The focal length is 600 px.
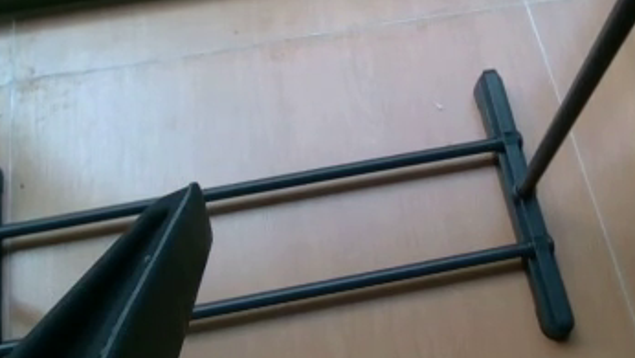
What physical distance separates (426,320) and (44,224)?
0.541 m

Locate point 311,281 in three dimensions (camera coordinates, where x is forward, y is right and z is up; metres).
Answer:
(0.816, -0.006, -0.140)

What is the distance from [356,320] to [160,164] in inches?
14.64

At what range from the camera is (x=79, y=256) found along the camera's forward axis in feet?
2.861

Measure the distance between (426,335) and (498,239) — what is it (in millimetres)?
170

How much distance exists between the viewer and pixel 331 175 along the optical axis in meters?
0.867

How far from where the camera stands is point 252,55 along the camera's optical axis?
99.0 centimetres

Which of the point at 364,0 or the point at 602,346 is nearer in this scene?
the point at 602,346

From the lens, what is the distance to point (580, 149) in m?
0.866

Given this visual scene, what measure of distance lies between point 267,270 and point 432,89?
376 millimetres

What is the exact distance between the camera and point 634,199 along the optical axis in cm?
82.2

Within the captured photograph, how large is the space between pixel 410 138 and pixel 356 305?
0.266 meters

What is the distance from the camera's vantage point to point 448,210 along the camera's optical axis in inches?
33.23

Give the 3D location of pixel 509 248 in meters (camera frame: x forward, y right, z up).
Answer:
(0.788, 0.261, -0.094)

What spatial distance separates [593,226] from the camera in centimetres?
81.0

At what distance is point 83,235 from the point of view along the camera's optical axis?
34.90 inches

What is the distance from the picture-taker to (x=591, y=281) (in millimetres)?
773

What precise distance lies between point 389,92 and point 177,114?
12.80 inches

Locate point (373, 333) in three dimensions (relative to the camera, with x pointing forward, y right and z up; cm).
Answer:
(77.5, 7.5, -20.3)
